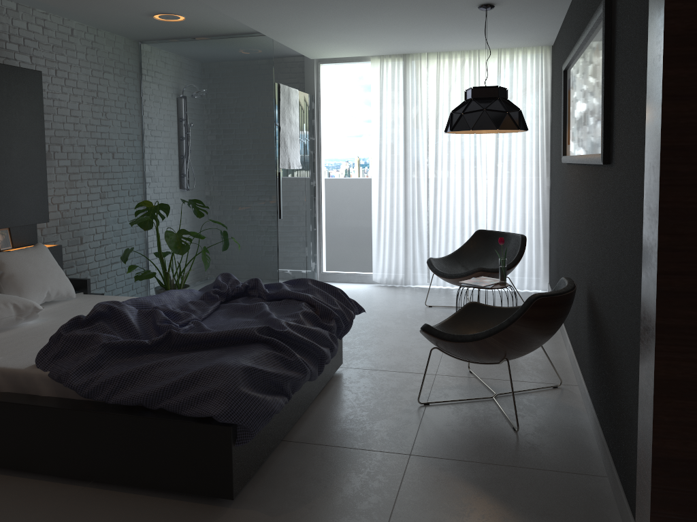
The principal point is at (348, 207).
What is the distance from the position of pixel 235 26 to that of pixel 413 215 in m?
2.65

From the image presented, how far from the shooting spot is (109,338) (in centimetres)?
275

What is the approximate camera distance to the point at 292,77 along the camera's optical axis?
6824mm

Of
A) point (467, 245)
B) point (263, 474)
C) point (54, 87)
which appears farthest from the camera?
point (467, 245)

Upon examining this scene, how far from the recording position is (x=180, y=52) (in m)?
5.77

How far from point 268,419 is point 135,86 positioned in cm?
431

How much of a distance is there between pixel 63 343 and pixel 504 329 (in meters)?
2.09

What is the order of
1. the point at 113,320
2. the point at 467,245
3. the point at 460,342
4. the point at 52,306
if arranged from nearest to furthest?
the point at 113,320
the point at 460,342
the point at 52,306
the point at 467,245

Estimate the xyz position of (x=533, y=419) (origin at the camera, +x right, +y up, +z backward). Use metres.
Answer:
(0.97, -1.11, -3.16)

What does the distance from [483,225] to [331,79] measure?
7.59ft

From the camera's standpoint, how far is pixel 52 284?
154 inches

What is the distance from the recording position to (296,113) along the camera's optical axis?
612cm

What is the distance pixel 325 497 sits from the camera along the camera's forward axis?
96.1 inches

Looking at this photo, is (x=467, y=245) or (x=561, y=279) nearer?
(x=561, y=279)

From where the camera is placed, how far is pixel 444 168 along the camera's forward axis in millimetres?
6372

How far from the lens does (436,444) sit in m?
2.89

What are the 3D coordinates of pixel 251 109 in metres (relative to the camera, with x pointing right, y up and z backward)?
(-0.91, 0.92, -5.63)

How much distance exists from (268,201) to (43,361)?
10.1 ft

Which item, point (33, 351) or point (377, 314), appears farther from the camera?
point (377, 314)

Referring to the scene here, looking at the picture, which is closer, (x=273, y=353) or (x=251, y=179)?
(x=273, y=353)

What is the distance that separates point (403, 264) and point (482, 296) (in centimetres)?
95

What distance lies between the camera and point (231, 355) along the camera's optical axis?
2.61 m

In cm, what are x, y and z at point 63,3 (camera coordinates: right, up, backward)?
(-210, 151, -443)
